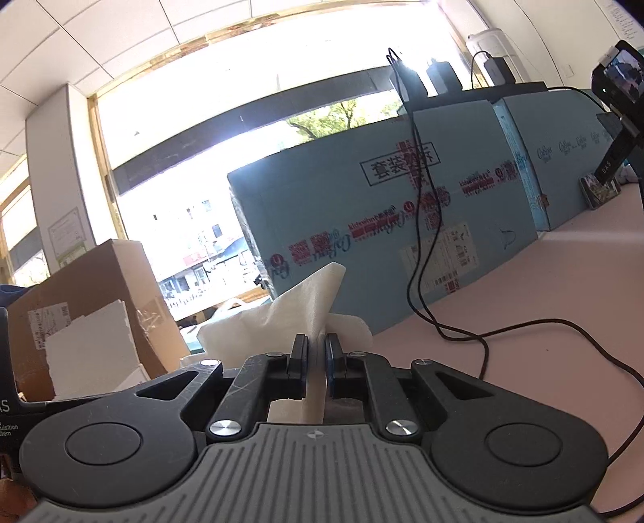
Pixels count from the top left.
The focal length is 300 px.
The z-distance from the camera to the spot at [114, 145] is 2.86 m.
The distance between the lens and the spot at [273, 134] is 3.70 m.
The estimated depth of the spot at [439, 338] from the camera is 0.33 m.
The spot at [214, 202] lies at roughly 3.70 m from the camera.
